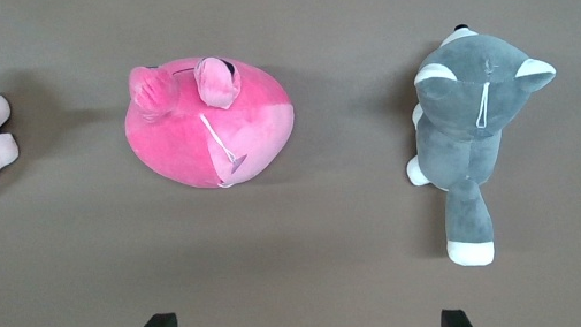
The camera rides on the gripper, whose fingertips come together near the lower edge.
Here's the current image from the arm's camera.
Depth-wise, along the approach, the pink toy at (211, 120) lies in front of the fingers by thirty centimetres.
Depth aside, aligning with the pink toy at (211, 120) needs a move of twelve centimetres left and six centimetres up.
